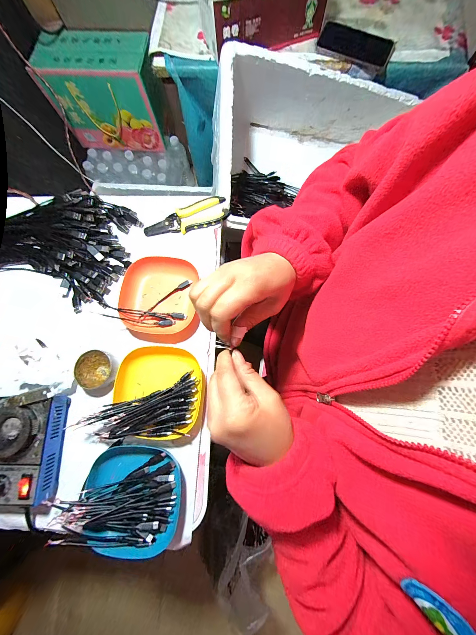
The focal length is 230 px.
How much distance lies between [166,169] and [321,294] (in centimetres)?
87.5

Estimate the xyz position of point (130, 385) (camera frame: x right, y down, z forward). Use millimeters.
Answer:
(-183, 115, 391)

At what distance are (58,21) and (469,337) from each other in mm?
1183

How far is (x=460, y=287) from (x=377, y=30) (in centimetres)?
75.7

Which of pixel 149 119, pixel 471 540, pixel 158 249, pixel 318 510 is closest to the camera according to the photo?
pixel 471 540

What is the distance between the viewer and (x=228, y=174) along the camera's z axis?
1.583 ft

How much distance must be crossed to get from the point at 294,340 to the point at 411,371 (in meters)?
0.21

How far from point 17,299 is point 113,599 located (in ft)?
3.57

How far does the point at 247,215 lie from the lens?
0.57 m

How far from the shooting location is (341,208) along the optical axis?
28.2 cm

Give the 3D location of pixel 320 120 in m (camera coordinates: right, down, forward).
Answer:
(0.219, -0.524, 0.611)

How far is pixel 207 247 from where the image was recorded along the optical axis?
0.45 metres

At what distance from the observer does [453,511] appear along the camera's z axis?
5.83 inches

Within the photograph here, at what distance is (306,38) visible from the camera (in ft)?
1.70

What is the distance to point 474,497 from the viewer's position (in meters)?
0.13

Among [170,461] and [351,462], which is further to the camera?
[170,461]

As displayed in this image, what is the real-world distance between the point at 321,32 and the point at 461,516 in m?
0.84

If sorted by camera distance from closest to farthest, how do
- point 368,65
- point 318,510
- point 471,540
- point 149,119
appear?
1. point 471,540
2. point 318,510
3. point 368,65
4. point 149,119

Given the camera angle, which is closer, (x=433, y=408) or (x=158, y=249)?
(x=433, y=408)

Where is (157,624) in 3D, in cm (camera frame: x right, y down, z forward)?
(-28.7, 109.9, 82.2)

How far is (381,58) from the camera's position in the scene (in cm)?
51.5

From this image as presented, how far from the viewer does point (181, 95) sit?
58.2 cm

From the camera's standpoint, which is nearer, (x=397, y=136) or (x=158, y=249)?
(x=397, y=136)
